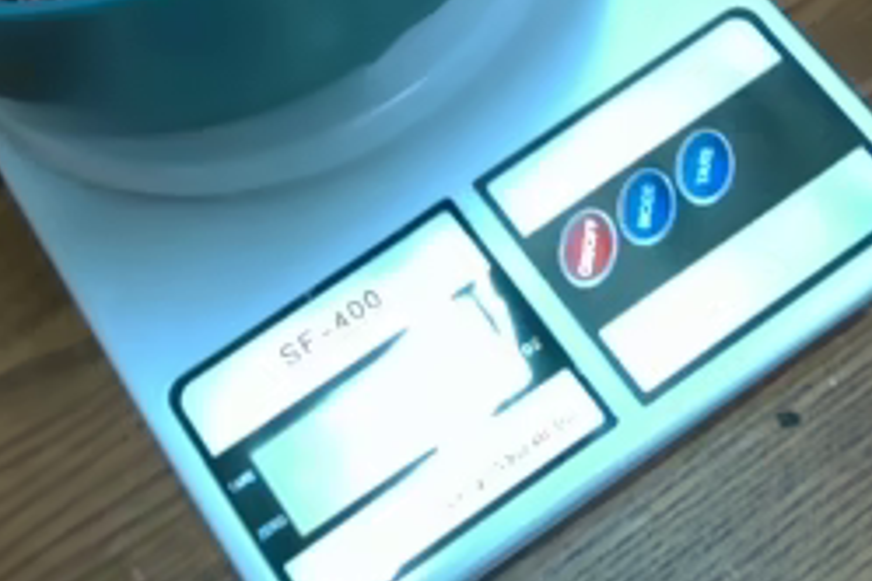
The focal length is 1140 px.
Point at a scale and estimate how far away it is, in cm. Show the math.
Pixel: (439, 281)
Edge pixels: (132, 391), (771, 7)
Apparent size = sqrt((771 - 132)^2 + (391 - 7)^2) = 746 px
Real size: about 15.1 cm
Distance = focal length * real size / apparent size = 1140 * 15.1 / 746 = 23.1 cm
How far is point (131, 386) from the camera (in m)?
0.224
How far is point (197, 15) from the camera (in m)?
0.163
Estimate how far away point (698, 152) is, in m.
0.227
